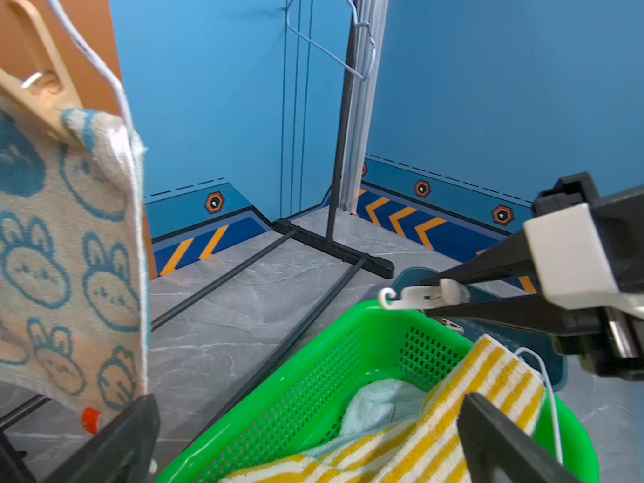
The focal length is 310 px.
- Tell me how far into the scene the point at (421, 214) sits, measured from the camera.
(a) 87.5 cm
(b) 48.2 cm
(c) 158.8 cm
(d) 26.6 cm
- a
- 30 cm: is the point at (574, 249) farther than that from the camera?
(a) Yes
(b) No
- b
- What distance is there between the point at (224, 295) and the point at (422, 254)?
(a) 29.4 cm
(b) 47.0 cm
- b
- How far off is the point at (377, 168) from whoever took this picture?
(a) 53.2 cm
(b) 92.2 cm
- b
